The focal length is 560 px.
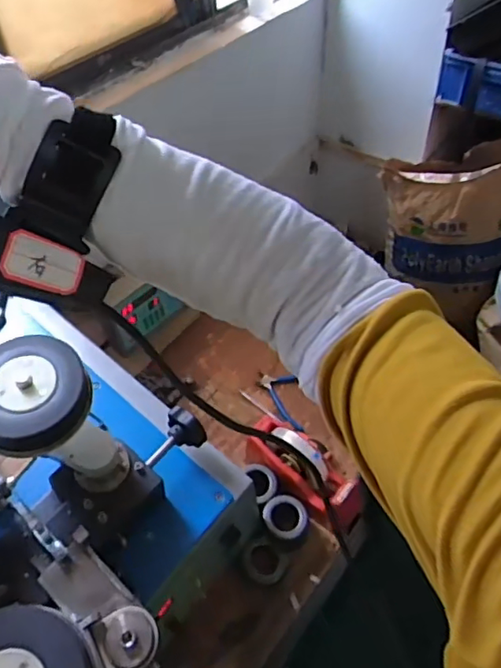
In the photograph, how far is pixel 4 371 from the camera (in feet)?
2.085

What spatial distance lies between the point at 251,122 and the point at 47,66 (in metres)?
0.999

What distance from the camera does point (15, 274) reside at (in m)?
0.251

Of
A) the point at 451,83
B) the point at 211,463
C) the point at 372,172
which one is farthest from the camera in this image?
the point at 372,172

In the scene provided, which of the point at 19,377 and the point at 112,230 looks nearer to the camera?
the point at 112,230

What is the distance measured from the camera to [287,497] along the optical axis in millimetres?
936

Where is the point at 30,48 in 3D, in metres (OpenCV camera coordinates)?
(-0.456, -0.590, 1.074)

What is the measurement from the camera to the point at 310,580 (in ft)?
3.057

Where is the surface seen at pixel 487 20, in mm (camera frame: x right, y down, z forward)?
(558, -739, 1289)

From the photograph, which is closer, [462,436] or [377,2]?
[462,436]

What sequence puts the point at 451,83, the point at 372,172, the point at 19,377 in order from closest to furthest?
the point at 19,377 < the point at 451,83 < the point at 372,172

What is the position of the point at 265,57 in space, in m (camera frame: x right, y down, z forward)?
(0.050, -0.937, 1.812)

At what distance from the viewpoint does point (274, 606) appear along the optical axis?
2.926 feet

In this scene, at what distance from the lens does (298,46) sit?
1.715 m

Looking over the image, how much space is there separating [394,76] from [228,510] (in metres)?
1.322

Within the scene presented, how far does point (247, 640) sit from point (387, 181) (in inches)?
48.97

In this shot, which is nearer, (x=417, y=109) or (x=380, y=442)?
(x=380, y=442)

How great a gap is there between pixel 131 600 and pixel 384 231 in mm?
1526

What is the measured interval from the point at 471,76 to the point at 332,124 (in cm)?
51.6

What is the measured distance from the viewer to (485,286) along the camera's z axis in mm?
1680

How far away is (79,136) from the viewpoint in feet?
0.808

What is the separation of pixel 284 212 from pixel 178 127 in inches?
78.64

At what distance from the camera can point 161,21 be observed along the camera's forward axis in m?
1.242
